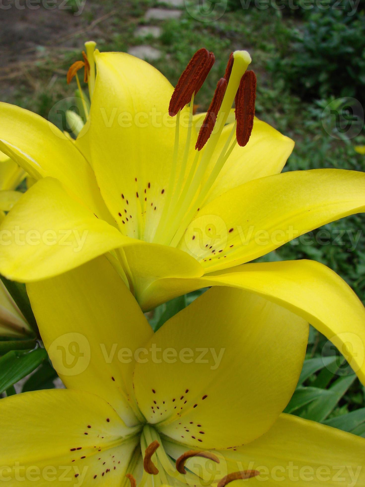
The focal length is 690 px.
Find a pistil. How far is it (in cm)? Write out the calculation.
Location: (211, 142)
Opposite edges: (171, 245), (247, 54)
Apparent size = √((247 − 171)² + (245 − 54)²) = 206 px
Actual size ≈ 6.6 cm
Depth = focal length × actual size ÷ apparent size = 690 × 6.6 ÷ 206 = 22.1 cm
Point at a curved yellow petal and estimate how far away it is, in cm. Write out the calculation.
Location: (133, 141)
Opposite edges: (125, 53), (140, 237)
Apparent size = √((140 − 125)² + (237 − 53)²) = 185 px
Actual size ≈ 6.4 cm
Depth = focal length × actual size ÷ apparent size = 690 × 6.4 ÷ 185 = 23.9 cm
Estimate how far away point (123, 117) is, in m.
0.23
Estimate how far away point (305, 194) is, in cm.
21.5
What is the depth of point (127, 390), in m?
0.22
